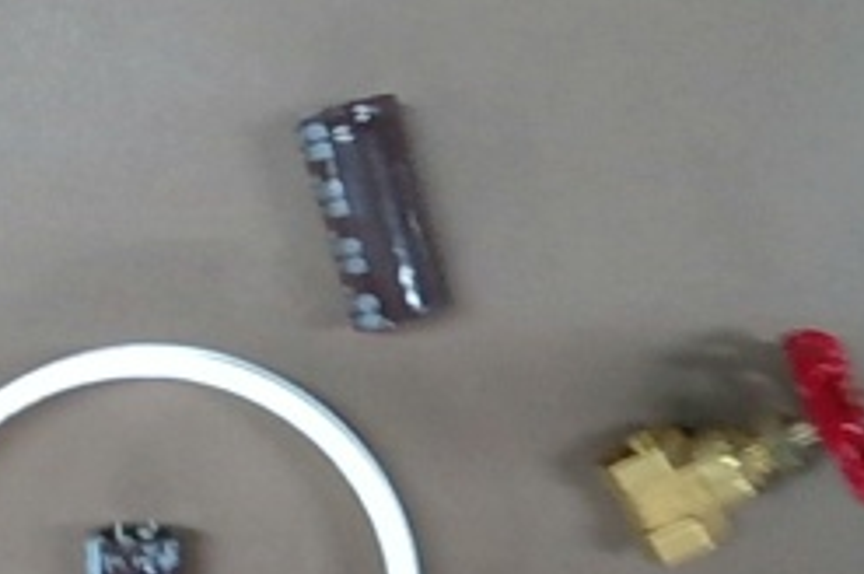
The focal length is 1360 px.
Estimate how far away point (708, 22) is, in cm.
38.2
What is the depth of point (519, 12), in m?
0.384
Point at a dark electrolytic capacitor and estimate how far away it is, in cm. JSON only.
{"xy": [355, 141], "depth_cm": 36.9}
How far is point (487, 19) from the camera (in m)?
0.385
